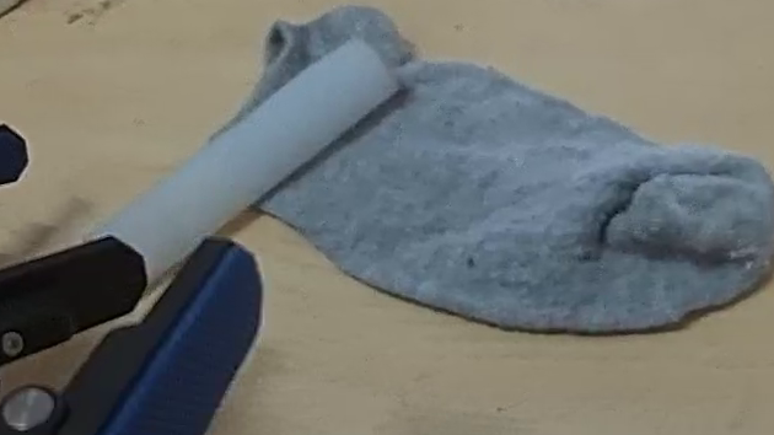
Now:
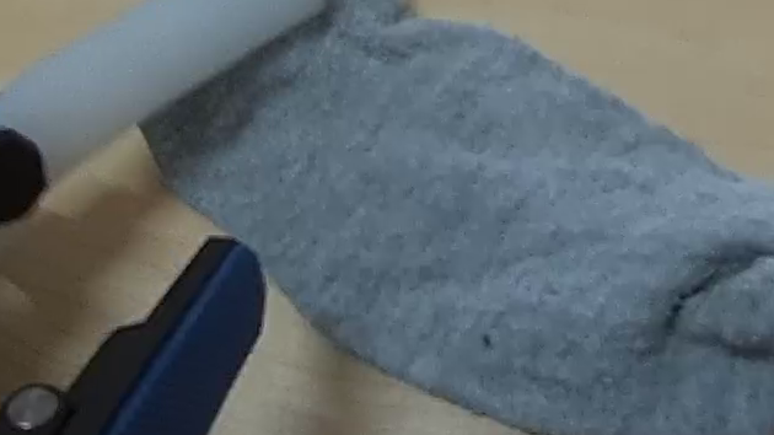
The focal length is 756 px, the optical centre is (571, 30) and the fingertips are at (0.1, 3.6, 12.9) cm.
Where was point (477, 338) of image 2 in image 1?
[464, 261]
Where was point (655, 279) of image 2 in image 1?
[585, 201]
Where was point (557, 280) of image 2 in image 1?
[520, 215]
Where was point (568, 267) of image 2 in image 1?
[528, 206]
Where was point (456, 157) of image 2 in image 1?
[449, 149]
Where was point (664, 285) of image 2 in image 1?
[591, 204]
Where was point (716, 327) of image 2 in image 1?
[630, 229]
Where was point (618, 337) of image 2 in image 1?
[562, 246]
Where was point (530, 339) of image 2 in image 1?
[501, 256]
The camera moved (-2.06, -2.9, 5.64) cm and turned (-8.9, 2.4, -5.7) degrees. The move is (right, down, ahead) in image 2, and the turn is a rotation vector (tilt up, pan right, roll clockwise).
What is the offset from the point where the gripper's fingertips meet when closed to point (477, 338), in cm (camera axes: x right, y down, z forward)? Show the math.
Match in image 1: (464, 261)
Lens distortion: significant, but it mostly cancels in the depth
With the camera's turn undone = (464, 261) rotated by (8.9, -2.4, 5.7) degrees = (419, 126)
Parallax in y = 126 − 338 = -212 px
Pixels from centre = 126 − 30 = 96 px
Depth = (focal length × move down − pixels from centre × move ahead) ÷ parallax = (756 × (-2.9) − 96 × 5.64) ÷ (-212) = (-2192.4 − 541.44) ÷ (-212) = -2733.84 ÷ (-212) = 12.9 cm
Right of the camera ≈ -1.7 cm
Down from the camera ≈ 5.6 cm
From the fingertips = (right, down, depth) − fingertips = (-1.7, 5.6, 12.9) − (0.1, 3.6, 12.9) = (-1.8, 2.0, 0.0) cm
Would closing now pinch that exact spot? no
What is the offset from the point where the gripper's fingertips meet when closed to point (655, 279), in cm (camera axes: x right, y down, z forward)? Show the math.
Match in image 1: (585, 201)
Lens distortion: small
With the camera's turn undone = (585, 201) rotated by (8.9, -2.4, 5.7) degrees = (542, 80)
Parallax in y = 80 − 279 = -199 px
Pixels from centre = 80 − 30 = 50 px
Depth = (focal length × move down − pixels from centre × move ahead) ÷ parallax = (756 × (-2.9) − 50 × 5.64) ÷ (-199) = (-2192.4 − 282) ÷ (-199) = -2474.4 ÷ (-199) = 12.4 cm
Right of the camera ≈ 1.4 cm
Down from the camera ≈ 4.3 cm
From the fingertips = (right, down, depth) − fingertips = (1.4, 4.3, 12.4) − (0.1, 3.6, 12.9) = (1.3, 0.7, -0.5) cm
Would closing now pinch that exact spot? yes
